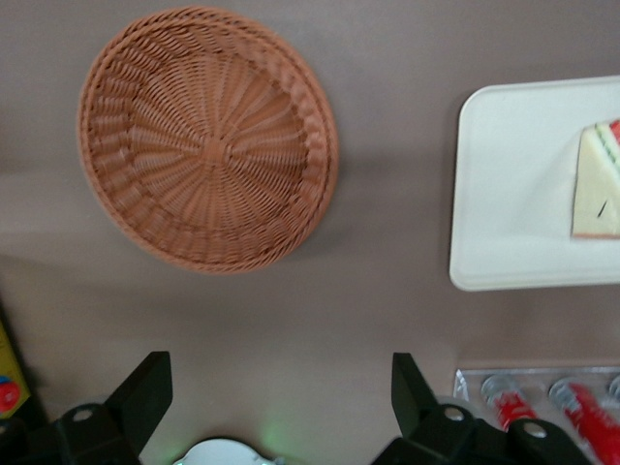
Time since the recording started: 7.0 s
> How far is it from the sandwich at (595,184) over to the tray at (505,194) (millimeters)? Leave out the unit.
111
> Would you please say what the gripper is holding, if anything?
Nothing
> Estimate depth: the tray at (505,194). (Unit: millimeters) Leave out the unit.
481
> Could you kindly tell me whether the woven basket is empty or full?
Empty
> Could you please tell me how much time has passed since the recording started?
7.0 s
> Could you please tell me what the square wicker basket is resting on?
The wicker basket is actually round, and it rests on a plain greyish-brown surface.
